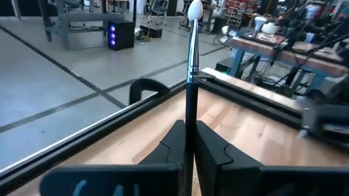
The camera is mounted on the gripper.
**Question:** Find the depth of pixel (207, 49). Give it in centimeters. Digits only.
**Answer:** 369.1

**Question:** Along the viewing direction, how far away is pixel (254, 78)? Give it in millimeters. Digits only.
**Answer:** 2228

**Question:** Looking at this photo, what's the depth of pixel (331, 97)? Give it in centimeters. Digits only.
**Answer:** 39.5

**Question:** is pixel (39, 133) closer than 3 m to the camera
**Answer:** yes

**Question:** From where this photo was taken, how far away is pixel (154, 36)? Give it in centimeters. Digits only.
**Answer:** 399.6

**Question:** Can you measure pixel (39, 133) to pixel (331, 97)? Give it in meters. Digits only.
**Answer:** 1.678

